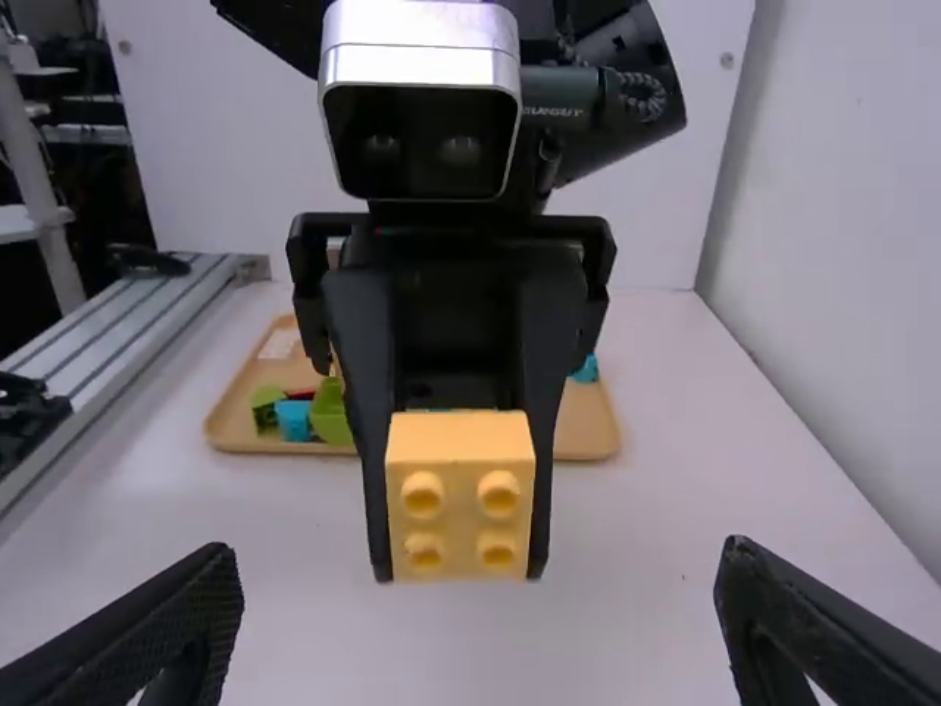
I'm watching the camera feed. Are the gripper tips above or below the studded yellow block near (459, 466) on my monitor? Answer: below
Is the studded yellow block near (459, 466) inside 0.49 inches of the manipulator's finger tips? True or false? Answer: false
